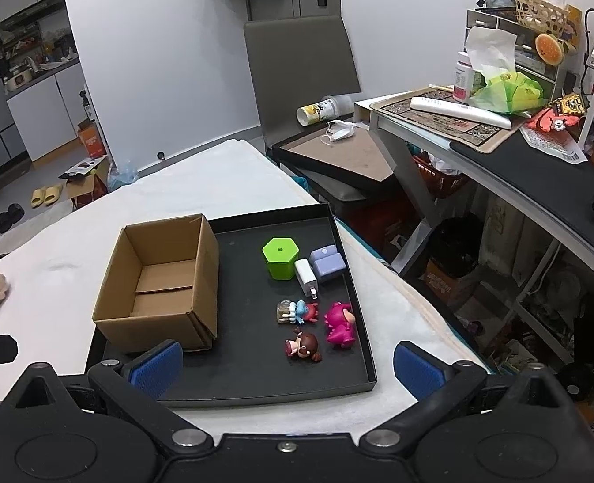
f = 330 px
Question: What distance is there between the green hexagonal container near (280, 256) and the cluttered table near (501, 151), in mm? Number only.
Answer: 360

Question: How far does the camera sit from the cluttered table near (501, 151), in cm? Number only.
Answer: 36.7

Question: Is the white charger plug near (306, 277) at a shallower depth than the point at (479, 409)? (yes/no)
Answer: No

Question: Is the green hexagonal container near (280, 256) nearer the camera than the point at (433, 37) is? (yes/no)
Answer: Yes

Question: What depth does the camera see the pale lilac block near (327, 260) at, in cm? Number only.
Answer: 49.9

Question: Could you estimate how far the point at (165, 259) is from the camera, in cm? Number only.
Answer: 55.7

